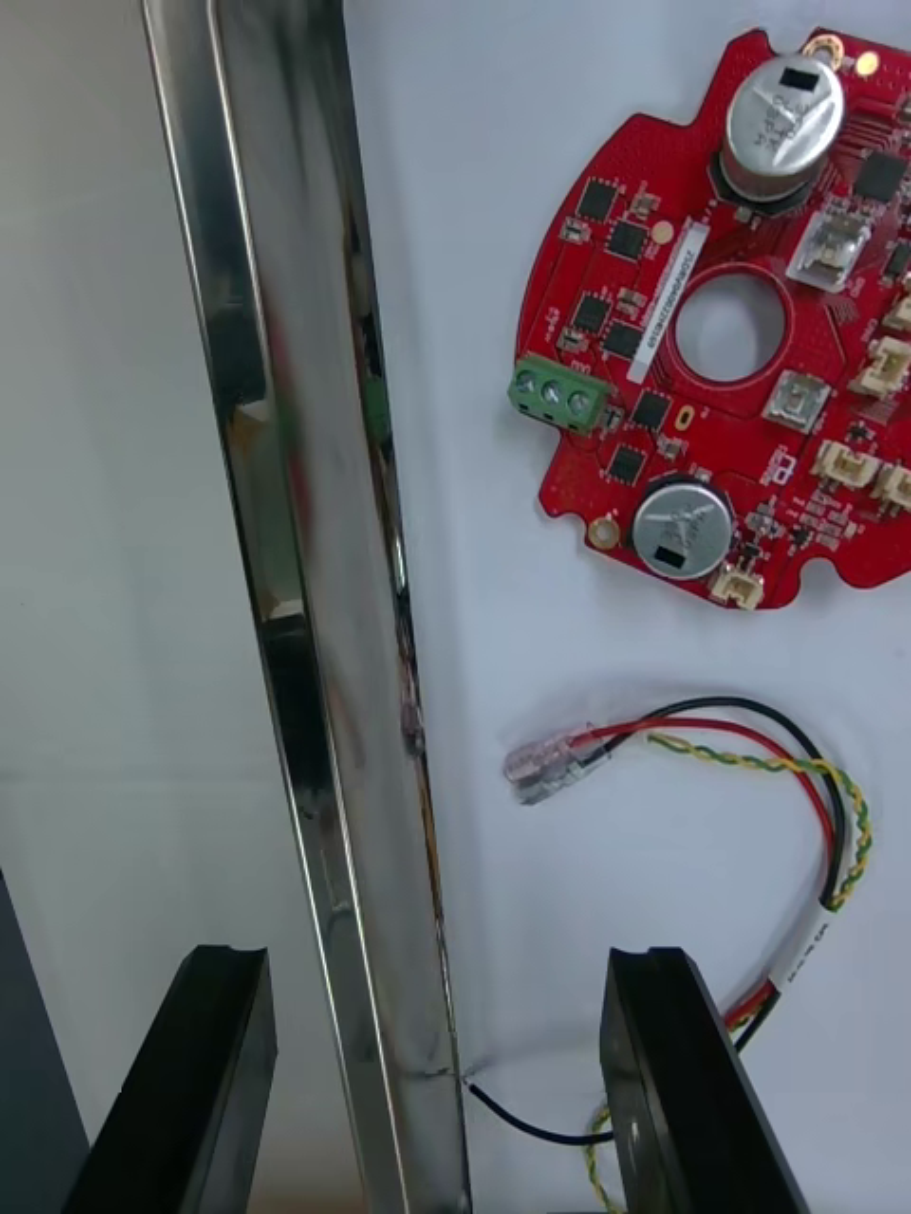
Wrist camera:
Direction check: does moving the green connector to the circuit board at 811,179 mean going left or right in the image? right
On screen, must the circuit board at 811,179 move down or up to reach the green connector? down
